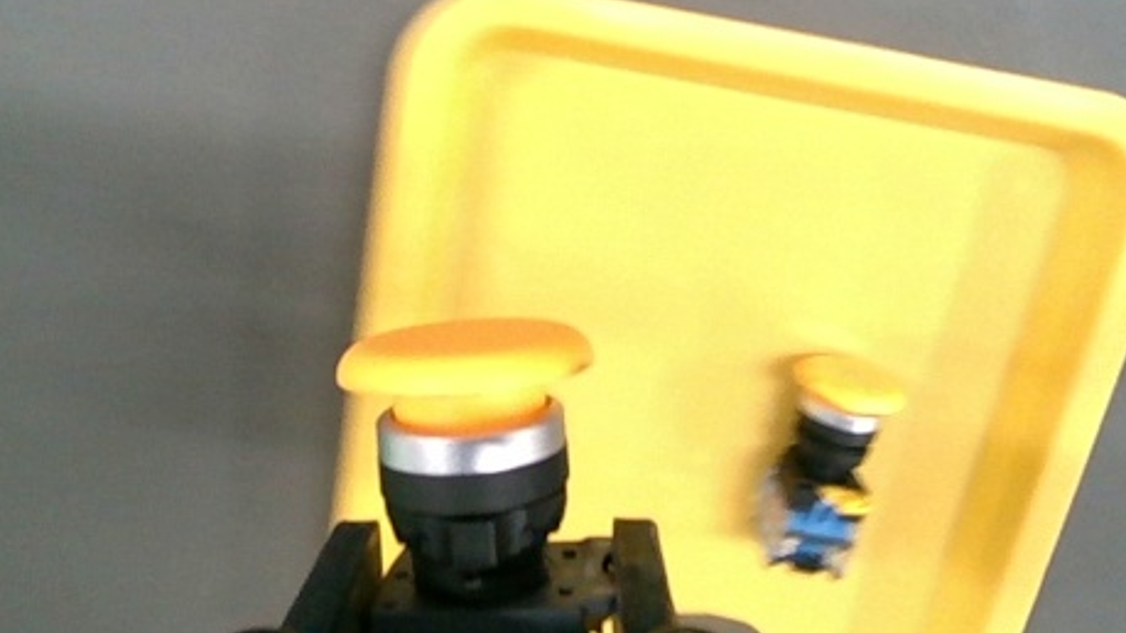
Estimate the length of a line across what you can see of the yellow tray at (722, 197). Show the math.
Real size ≈ 26.8 cm
Opposite edges: (366, 263), (1101, 416)
Size in pixels = √((1101 − 366)² + (416 − 263)²) = 751 px
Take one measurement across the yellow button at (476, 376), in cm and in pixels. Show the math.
Real size ≈ 3.4 cm
Opposite edges: (337, 376), (565, 376)
Size in pixels = 565 − 337 = 228 px
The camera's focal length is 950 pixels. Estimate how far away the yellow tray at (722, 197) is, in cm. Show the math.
Distance from the camera = focal length × real size ÷ size in pixels = 950 × 26.8 ÷ 751 = 33.9 cm
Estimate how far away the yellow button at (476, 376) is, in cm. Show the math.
Distance from the camera = focal length × real size ÷ size in pixels = 950 × 3.4 ÷ 228 = 14.2 cm
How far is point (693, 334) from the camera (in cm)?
36.3
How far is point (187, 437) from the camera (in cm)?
38.3
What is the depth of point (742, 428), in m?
0.373
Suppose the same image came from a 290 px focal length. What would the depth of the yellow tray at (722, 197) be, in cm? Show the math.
Distance from the camera = focal length × real size ÷ size in pixels = 290 × 26.8 ÷ 751 = 10.3 cm
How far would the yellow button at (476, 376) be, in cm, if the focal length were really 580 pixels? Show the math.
Distance from the camera = focal length × real size ÷ size in pixels = 580 × 3.4 ÷ 228 = 8.6 cm
